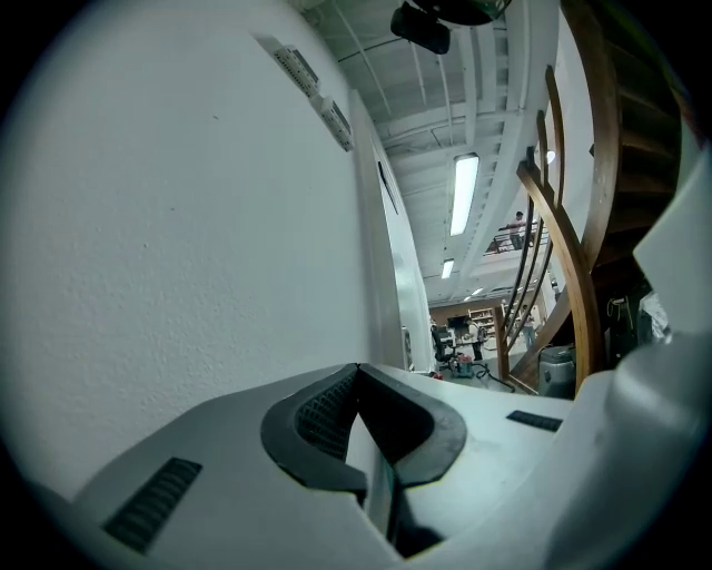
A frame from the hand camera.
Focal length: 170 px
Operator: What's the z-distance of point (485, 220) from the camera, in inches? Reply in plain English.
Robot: Its depth is about 86.6 in.
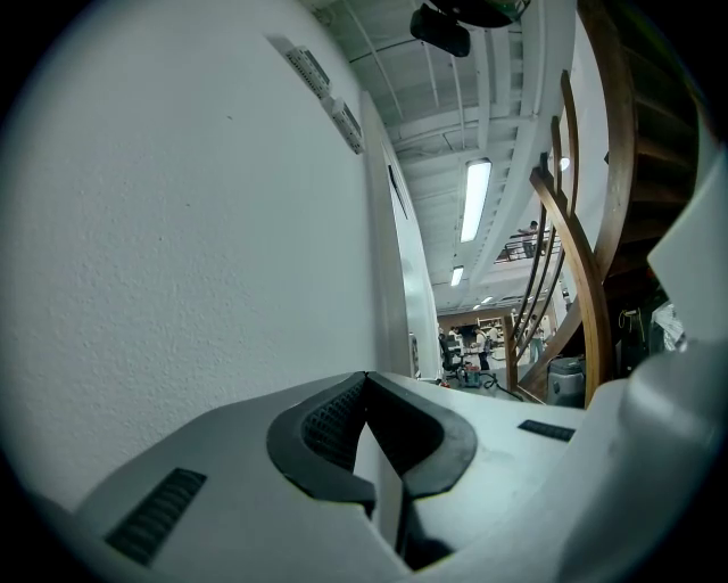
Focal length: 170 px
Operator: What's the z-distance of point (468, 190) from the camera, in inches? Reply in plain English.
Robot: Its depth is about 51.1 in.
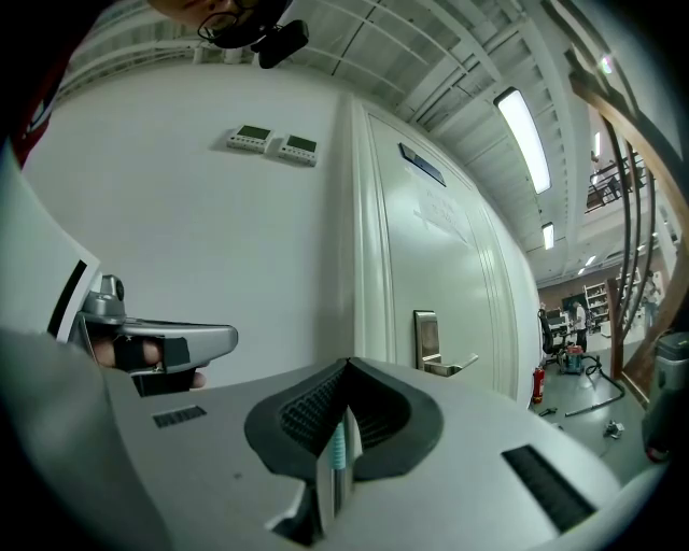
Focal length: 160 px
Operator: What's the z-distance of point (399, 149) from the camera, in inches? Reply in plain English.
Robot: Its depth is about 22.9 in.
